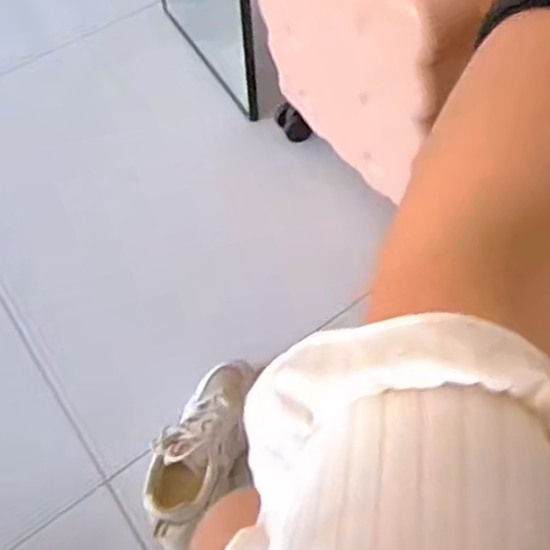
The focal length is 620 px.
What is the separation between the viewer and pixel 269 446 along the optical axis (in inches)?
7.18

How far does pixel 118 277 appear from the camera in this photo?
1565mm

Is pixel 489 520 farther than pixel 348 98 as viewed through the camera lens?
No

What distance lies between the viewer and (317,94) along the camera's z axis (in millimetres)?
918

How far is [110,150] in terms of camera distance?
1.664 metres

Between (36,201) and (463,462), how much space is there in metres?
1.410

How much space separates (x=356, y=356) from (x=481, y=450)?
0.135 feet

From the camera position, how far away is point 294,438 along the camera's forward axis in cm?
17.8

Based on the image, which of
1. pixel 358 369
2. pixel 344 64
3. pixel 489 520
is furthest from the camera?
pixel 344 64

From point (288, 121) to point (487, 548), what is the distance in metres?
1.022

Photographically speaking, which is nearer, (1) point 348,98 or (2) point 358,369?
(2) point 358,369

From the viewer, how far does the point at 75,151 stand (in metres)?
1.581

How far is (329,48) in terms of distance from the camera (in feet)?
2.690

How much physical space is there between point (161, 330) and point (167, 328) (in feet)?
0.047

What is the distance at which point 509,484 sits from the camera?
0.443ft

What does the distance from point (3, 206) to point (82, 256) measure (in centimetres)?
22.5

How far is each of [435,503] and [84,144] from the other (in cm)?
160.2

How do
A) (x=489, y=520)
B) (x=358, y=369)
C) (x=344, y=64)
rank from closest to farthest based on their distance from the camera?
1. (x=489, y=520)
2. (x=358, y=369)
3. (x=344, y=64)

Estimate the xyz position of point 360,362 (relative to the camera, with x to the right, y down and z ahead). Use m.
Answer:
(0.023, 0.023, 0.161)

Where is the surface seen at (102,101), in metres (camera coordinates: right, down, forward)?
(-0.405, -0.432, 1.670)

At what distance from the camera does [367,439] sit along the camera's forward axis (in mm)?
154

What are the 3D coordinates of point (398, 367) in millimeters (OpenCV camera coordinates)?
(32, 24, 154)
